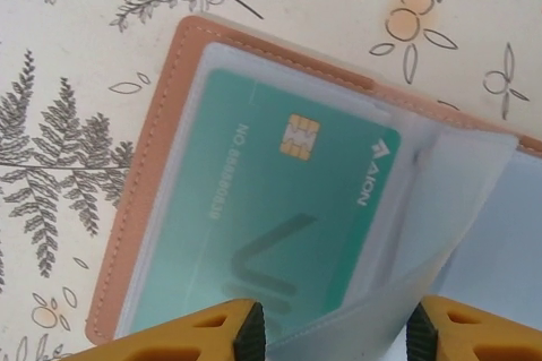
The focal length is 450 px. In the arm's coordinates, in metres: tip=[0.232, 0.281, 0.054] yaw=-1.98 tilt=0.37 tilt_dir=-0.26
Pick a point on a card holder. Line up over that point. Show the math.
Card holder: pixel (160, 160)
Going straight down, the gripper lands at: (336, 320)
Offset right in the picture ≈ -0.054 m
Offset up in the picture ≈ 0.030 m
Picture right, in the arm's axes = (cos(yaw), sin(yaw)) = (cos(-1.98), sin(-1.98)) = (-0.398, -0.917)
Picture up, in the arm's axes = (-sin(yaw), cos(yaw)) = (0.917, -0.398)
Move = offset right * picture right + offset up * picture up = -0.054 * (-0.398, -0.917) + 0.030 * (0.917, -0.398) = (0.049, 0.038) m
Goal = tip + move = (0.232, 0.281) + (0.049, 0.038) = (0.281, 0.319) m
Length of the move = sqrt(0.049^2 + 0.038^2) = 0.062 m
Lined up already (within 0.02 m)? 0.062 >= 0.02, so no
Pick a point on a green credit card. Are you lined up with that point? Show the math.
Green credit card: pixel (275, 216)
Going straight down, the gripper lands at: (336, 320)
Offset right in the picture ≈ -0.018 m
Offset up in the picture ≈ 0.015 m
Picture right, in the arm's axes = (cos(yaw), sin(yaw)) = (cos(-1.98), sin(-1.98)) = (-0.398, -0.917)
Picture up, in the arm's axes = (-sin(yaw), cos(yaw)) = (0.917, -0.398)
Move = offset right * picture right + offset up * picture up = -0.018 * (-0.398, -0.917) + 0.015 * (0.917, -0.398) = (0.021, 0.011) m
Goal = tip + move = (0.232, 0.281) + (0.021, 0.011) = (0.253, 0.292) m
Length of the move = sqrt(0.021^2 + 0.011^2) = 0.024 m
Lined up (within 0.02 m)? 0.024 >= 0.02, so no
